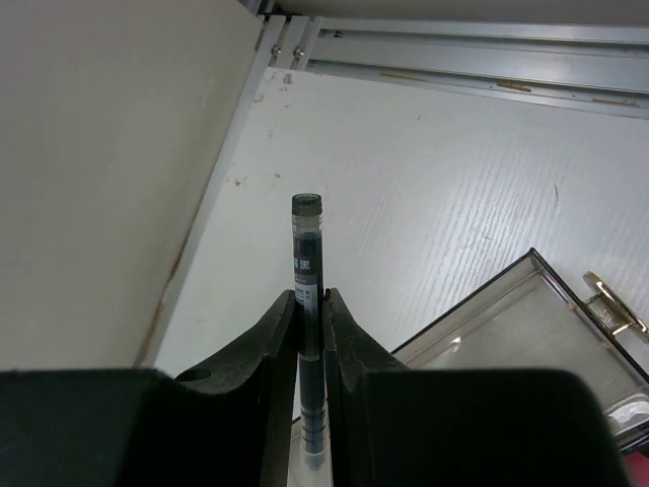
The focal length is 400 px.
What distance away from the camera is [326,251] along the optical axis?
11.99 inches

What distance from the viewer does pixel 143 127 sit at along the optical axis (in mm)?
345

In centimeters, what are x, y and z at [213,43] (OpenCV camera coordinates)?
(-10.5, -18.8, 36.8)

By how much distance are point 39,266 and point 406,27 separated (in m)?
0.350

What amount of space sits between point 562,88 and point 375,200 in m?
0.137

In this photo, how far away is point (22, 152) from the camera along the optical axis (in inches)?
11.23

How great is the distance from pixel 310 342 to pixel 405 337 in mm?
144

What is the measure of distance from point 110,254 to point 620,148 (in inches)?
15.31

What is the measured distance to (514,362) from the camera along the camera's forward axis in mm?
229

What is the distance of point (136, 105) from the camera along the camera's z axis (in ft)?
1.096

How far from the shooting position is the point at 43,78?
0.280 metres

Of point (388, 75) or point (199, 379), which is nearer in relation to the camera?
point (199, 379)

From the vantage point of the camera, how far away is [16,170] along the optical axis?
0.286m

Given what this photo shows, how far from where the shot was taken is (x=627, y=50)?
0.239 meters

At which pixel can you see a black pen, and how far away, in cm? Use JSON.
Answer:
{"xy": [308, 242], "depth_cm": 12.6}

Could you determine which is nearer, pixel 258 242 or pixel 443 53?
pixel 443 53

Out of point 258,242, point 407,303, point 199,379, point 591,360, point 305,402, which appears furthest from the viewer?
point 258,242

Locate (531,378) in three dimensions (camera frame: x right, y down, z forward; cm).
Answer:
(1.7, 1.1, 3.3)
